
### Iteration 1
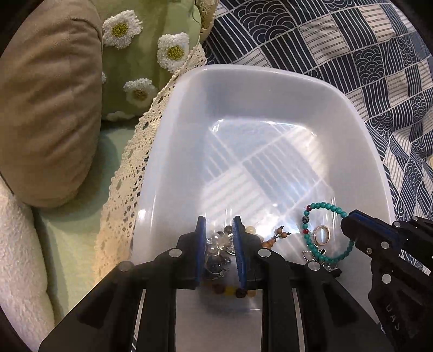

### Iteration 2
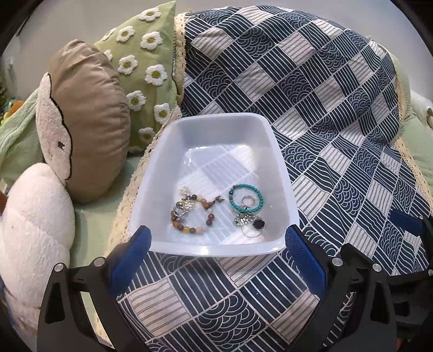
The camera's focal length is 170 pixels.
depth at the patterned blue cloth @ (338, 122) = 0.345 m.
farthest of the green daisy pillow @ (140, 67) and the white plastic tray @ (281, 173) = The green daisy pillow.
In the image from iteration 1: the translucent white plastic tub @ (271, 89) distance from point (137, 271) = 0.217 m.
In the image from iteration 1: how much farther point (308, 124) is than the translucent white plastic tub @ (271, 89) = 0.028 m.
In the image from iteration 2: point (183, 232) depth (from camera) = 0.252 m.
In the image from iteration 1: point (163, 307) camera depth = 0.043 m.
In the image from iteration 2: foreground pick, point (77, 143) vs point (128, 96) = Point (77, 143).
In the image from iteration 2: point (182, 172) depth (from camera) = 0.337 m.
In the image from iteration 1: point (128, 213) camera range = 0.149 m.
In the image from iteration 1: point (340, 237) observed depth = 0.142 m.
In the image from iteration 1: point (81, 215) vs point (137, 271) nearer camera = Point (137, 271).
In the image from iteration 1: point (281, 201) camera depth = 0.166 m.
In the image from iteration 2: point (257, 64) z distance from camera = 0.319 m.
